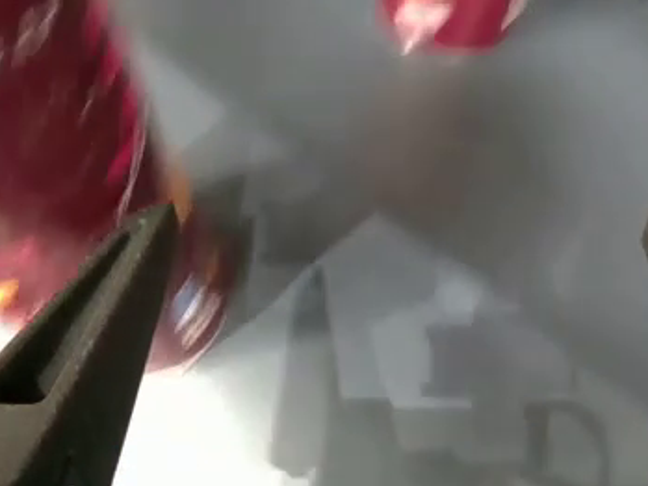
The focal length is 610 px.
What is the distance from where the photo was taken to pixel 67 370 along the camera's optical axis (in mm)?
80

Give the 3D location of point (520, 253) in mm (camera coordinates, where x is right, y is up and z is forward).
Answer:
(77, -4, 230)

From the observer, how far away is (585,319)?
0.218m

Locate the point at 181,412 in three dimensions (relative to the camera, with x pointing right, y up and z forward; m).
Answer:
(-0.049, -0.058, 0.213)

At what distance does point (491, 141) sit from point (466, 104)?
0.021m

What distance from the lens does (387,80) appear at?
26.9 centimetres

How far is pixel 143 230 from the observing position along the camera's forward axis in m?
0.108

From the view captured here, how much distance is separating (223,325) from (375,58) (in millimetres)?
140

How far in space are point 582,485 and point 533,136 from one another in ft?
0.456

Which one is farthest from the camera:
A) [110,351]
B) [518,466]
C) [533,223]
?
[533,223]

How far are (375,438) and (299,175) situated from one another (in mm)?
107

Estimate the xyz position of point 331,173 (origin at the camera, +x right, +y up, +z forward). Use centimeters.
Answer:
(0.4, 2.9, 24.8)

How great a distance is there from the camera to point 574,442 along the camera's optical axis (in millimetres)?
202

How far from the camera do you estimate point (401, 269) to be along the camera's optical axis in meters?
0.229

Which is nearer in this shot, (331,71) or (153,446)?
(153,446)

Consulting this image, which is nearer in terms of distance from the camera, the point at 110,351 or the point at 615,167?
the point at 110,351

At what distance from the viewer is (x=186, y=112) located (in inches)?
10.48

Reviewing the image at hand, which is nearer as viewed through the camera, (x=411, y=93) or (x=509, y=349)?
(x=509, y=349)

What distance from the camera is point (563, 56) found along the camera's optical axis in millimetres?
269

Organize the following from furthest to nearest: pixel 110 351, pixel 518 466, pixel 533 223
pixel 533 223
pixel 518 466
pixel 110 351

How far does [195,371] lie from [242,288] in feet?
0.112

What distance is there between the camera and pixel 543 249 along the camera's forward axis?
230 millimetres

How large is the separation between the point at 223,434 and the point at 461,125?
15.6 centimetres
